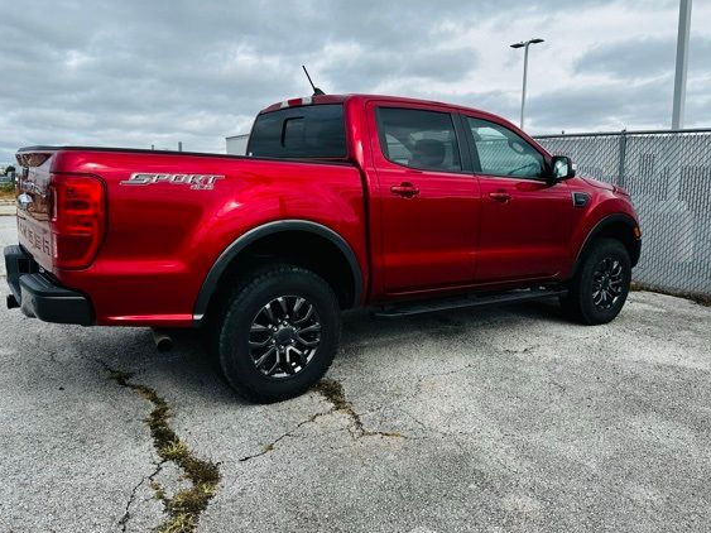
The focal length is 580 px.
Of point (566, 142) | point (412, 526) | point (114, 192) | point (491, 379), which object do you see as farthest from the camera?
point (566, 142)

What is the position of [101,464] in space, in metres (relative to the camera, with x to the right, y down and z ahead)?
(-1.21, 0.94, 2.75)

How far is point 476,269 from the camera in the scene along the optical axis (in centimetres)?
439

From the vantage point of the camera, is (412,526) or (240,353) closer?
(412,526)

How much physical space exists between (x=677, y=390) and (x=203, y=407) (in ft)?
9.86

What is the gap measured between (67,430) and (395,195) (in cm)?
236

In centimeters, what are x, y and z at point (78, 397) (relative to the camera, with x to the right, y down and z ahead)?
(-170, 80, 354)

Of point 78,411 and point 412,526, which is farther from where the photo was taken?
point 78,411

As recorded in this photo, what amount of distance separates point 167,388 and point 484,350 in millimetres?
2368

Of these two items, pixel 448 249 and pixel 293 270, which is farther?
pixel 448 249

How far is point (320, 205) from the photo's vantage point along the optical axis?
136 inches

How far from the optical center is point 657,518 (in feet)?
7.98

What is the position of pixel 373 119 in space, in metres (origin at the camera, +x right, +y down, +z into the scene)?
(0.12, -0.99, 3.90)

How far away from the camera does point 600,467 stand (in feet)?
9.25

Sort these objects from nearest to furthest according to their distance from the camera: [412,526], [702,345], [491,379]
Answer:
[412,526]
[491,379]
[702,345]

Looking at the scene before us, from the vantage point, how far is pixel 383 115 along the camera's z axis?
13.1 feet

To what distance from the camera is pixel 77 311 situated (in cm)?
290

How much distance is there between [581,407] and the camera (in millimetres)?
3518

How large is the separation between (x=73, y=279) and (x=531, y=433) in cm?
250

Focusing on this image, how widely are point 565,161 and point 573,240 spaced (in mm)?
702

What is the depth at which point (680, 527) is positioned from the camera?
2380 millimetres

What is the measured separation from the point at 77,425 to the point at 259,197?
1594 mm

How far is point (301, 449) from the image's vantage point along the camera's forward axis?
2950 millimetres
